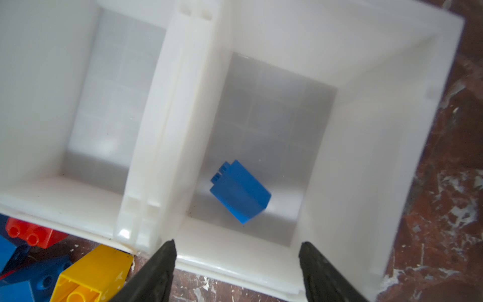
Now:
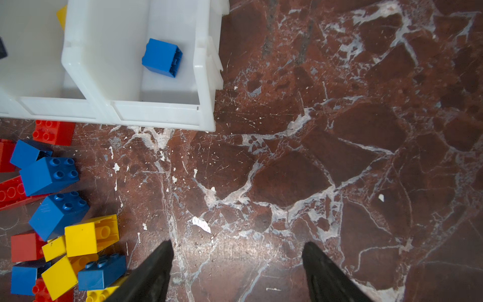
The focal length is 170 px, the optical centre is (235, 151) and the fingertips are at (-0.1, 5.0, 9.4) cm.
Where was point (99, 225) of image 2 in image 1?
out of view
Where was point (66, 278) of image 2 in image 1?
out of view
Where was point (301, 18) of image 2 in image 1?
[420, 158]
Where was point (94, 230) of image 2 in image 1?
out of view
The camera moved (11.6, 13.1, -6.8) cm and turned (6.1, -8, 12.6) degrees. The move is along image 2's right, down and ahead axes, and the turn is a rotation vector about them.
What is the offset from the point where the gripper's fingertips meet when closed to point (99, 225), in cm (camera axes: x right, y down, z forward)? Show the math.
Same point in image 1: out of view, so can't triangulate
Depth by eye ~ 19.9 cm
Right of the camera ~ -15.9 cm
Down from the camera ~ 8.1 cm
Offset = (right, down, depth) - fingertips = (-15.9, 8.1, 19.9) - (-0.1, 5.0, 9.4) = (-15.8, 3.1, 10.5) cm
Is that point where the fingertips would close? no
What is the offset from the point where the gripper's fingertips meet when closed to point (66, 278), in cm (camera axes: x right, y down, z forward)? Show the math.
Same point in image 1: out of view, so can't triangulate
Depth by eye ~ 19.1 cm
Right of the camera ~ -19.0 cm
Down from the camera ~ 13.4 cm
Offset = (right, down, depth) - fingertips = (-19.0, 13.4, 19.1) - (-0.1, 5.0, 9.4) = (-18.9, 8.4, 9.7) cm
Is that point where the fingertips would close? no
